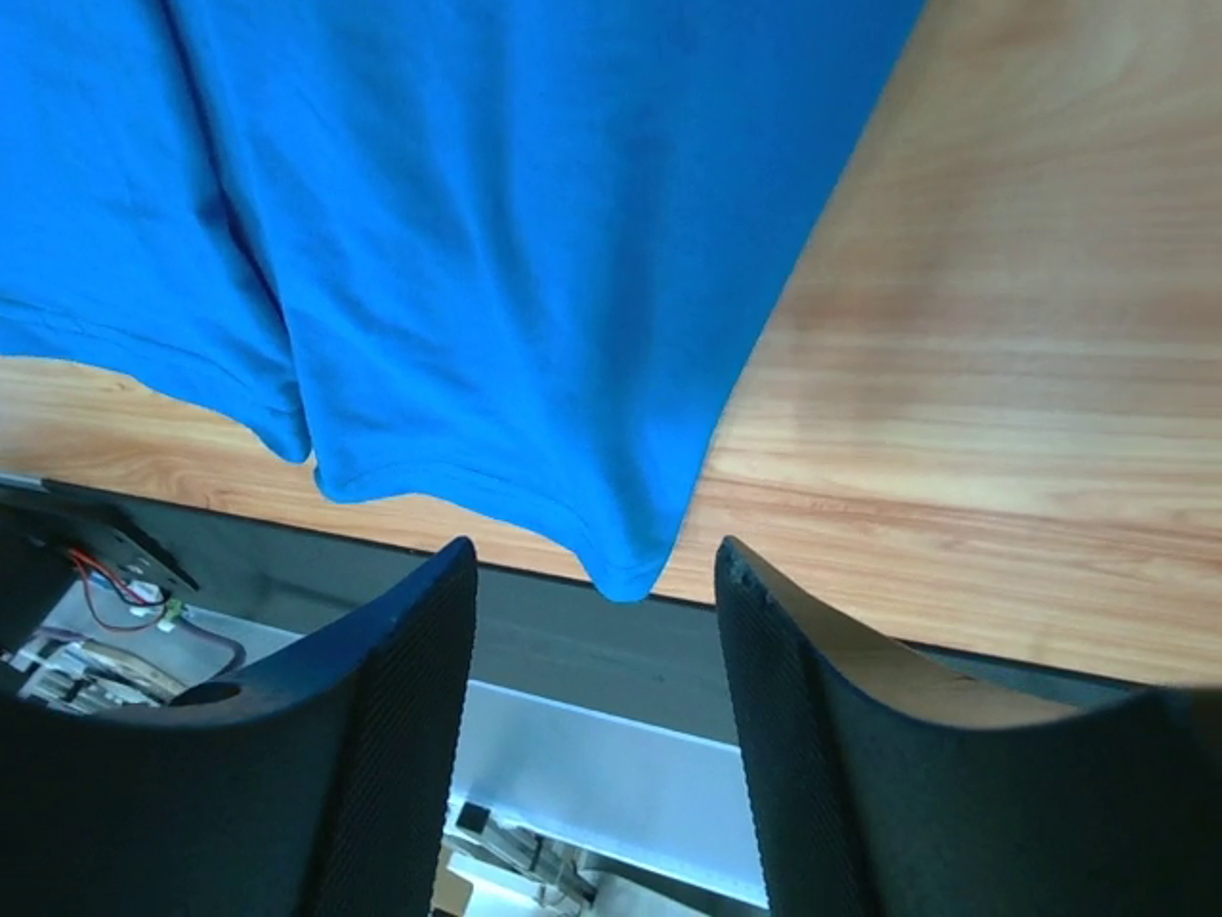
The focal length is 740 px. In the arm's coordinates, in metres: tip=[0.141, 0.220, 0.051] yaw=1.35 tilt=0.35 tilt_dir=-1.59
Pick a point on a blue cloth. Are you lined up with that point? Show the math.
Blue cloth: at (520, 220)
Spot straight below the gripper: (647, 433)
Error right in the image ≈ -0.027 m
Error up in the image ≈ 0.050 m
Image right, in the arm's axes = (cos(yaw), sin(yaw)) = (cos(1.35), sin(1.35)) = (0.219, 0.976)
Image up, in the arm's axes = (-sin(yaw), cos(yaw)) = (-0.976, 0.219)
Move = error right × image right + error up × image up = -0.027 × (0.219, 0.976) + 0.050 × (-0.976, 0.219) = (-0.055, -0.015) m
New position = tip + move = (0.141, 0.220) + (-0.055, -0.015) = (0.086, 0.205) m
Distance to move = √((-0.055)² + (-0.015)²) = 0.057 m
Lined up (within 0.02 m)? 0.057 ≥ 0.02, so no
